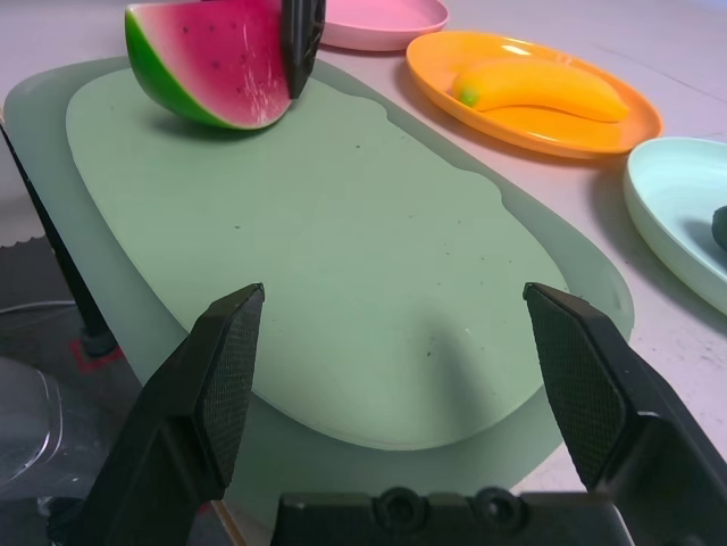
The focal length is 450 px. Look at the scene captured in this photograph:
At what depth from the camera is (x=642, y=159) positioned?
0.260 meters

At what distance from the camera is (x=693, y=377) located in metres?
0.177

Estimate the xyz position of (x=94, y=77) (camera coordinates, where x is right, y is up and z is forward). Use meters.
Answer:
(-0.155, 0.114, 0.262)

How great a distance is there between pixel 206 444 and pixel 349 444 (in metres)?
0.062

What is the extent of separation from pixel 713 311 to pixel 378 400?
0.572 feet

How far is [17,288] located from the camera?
1009mm

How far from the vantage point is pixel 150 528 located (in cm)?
7.0

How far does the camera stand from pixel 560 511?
60 mm

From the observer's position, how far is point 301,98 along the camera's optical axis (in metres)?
0.286

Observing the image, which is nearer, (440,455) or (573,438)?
(573,438)

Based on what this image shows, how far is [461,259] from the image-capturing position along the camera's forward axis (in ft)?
0.665

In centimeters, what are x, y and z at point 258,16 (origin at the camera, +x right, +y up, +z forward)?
(-4.9, 12.7, 22.1)

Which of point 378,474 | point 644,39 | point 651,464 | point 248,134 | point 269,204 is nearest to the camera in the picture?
point 651,464

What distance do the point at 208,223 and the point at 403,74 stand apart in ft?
0.751

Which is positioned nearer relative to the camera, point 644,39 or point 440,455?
point 440,455

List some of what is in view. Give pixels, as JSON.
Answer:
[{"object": "pink plate", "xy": [381, 15]}]

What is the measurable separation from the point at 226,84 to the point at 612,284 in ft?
0.677

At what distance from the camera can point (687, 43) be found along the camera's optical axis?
59.4 centimetres
